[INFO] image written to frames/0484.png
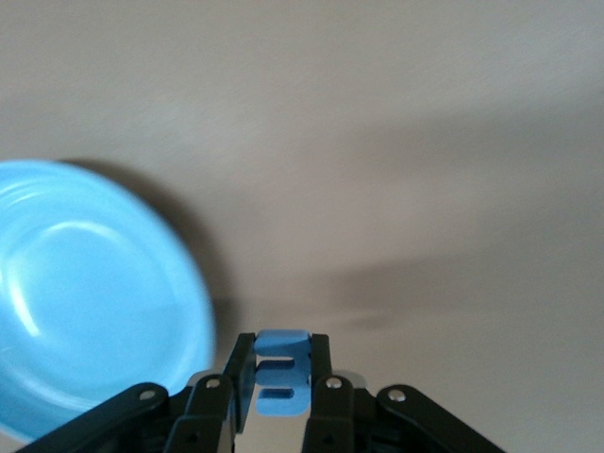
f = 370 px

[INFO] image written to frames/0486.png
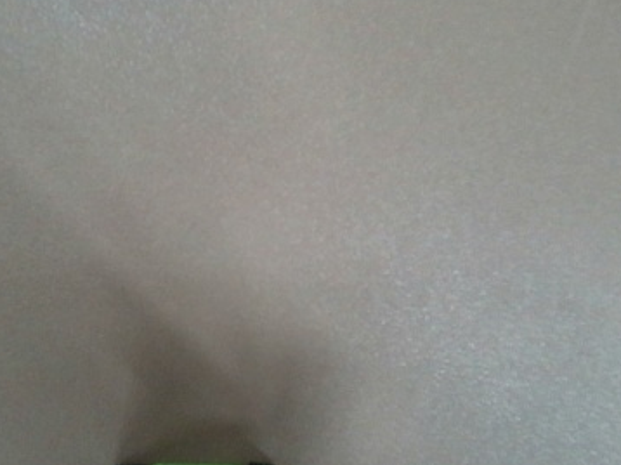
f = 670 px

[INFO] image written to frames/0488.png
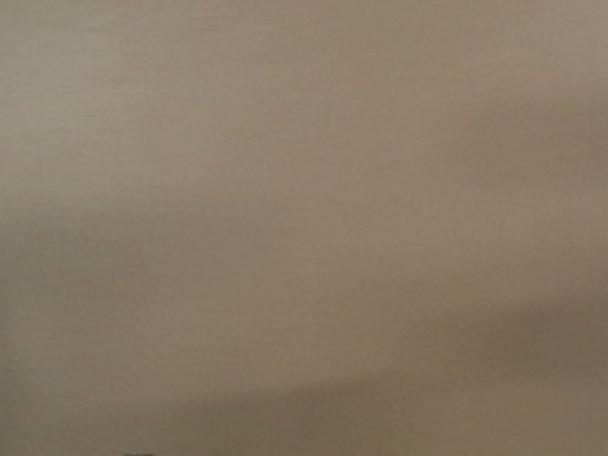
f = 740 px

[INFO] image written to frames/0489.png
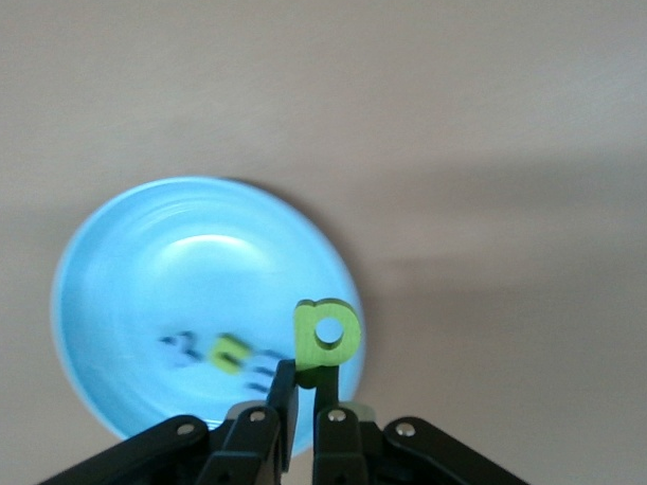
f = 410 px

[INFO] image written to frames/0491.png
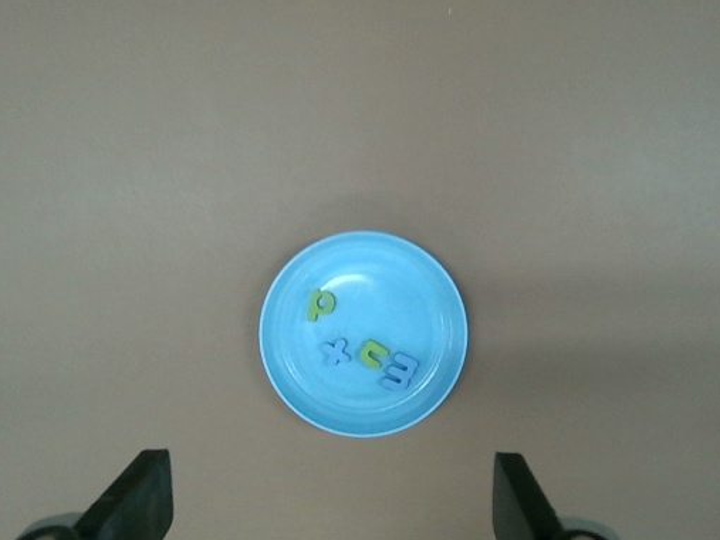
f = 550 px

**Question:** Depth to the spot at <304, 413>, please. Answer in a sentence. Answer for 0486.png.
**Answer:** The spot at <304, 413> has a depth from the camera of 6 inches.

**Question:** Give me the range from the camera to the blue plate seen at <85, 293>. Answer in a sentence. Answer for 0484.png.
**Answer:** The distance from the camera to the blue plate seen at <85, 293> comes out to 9 inches.

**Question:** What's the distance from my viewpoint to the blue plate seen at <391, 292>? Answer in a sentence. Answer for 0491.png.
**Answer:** The blue plate seen at <391, 292> sits 21 inches from the camera.

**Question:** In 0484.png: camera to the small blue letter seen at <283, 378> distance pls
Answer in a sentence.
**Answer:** The small blue letter seen at <283, 378> lies at roughly 6 inches from the camera.

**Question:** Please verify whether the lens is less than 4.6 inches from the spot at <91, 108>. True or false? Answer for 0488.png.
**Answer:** false

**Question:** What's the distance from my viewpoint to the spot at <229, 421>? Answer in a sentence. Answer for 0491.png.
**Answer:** The estimated depth of the spot at <229, 421> from the camera is 22 inches.

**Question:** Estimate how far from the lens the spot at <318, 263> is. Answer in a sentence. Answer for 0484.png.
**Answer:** Along the camera's viewing axis, the spot at <318, 263> is 9 inches out.

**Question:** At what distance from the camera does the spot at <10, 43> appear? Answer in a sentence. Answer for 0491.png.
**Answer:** The range from the camera to the spot at <10, 43> is 21 inches.

